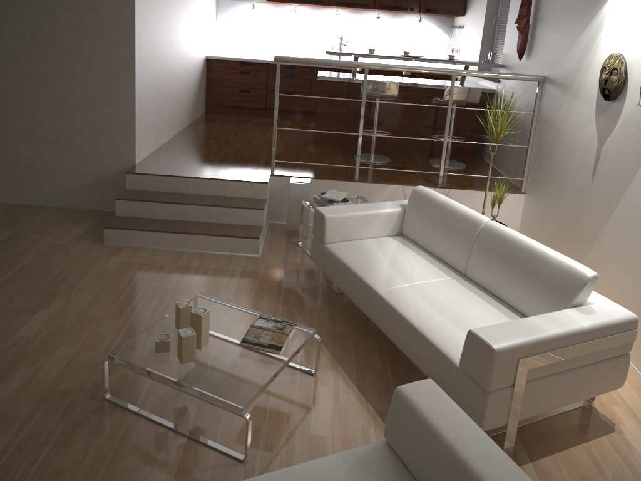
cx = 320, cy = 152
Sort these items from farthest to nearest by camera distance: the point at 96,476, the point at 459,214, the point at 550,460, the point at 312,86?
the point at 312,86, the point at 459,214, the point at 550,460, the point at 96,476

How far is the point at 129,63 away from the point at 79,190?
1.25 meters

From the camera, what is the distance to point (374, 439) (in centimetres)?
245

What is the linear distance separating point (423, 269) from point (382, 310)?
1.53ft

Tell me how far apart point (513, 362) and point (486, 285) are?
856 millimetres

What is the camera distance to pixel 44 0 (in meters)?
4.56

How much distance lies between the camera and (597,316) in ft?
8.24

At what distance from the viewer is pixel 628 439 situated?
2.58 m

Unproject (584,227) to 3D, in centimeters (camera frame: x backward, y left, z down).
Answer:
(-384, -185, 52)

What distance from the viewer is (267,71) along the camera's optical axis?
766 centimetres

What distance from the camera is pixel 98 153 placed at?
4859 millimetres

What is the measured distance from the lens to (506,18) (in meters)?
6.21

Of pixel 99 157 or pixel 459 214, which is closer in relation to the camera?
pixel 459 214

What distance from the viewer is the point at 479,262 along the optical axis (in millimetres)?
3159

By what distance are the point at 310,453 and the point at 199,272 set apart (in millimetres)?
1830

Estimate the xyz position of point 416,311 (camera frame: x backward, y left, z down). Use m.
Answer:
(-2.81, -0.49, 0.82)

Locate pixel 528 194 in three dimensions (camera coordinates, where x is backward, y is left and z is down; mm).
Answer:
(-4876, -1846, 371)

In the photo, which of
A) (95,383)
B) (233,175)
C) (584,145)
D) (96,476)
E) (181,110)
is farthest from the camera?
(181,110)

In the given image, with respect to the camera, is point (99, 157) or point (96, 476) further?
point (99, 157)

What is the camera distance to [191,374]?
2407 mm

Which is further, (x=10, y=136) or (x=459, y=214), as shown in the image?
(x=10, y=136)

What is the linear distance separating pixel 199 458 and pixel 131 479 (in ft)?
0.89

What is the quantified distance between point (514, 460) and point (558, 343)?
0.55m
